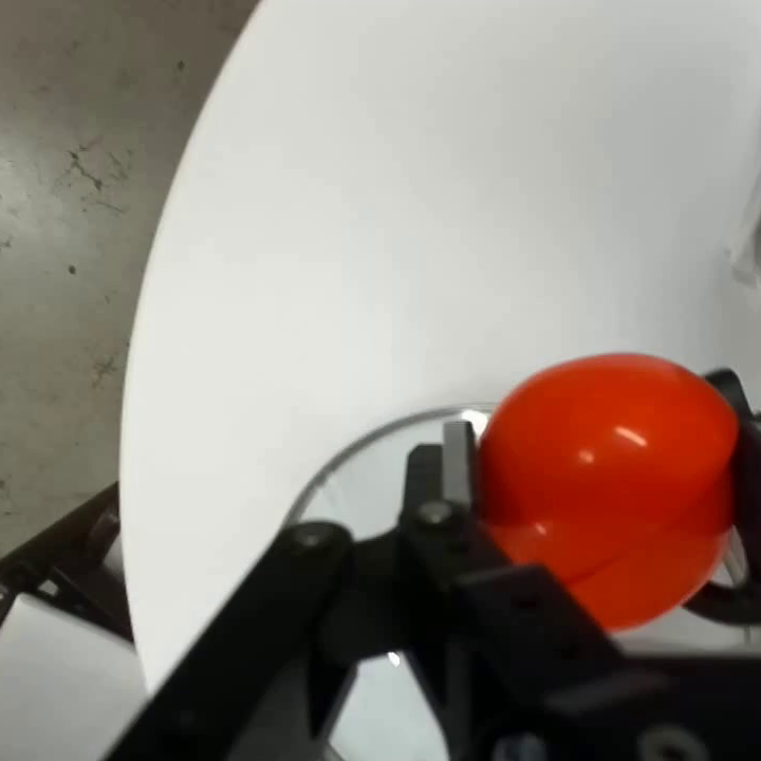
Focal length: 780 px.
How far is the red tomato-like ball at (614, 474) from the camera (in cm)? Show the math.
Physical span: about 5.3 cm
Endpoints: (509, 395), (719, 554)
Span in the image = sqrt((719 - 509)^2 + (554 - 395)^2) = 263 px
Distance from the camera = focal length * physical span / span in the image = 780 * 5.3 / 263 = 15.7 cm
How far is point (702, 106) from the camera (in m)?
0.326
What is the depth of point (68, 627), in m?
0.625
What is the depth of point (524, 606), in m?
0.096
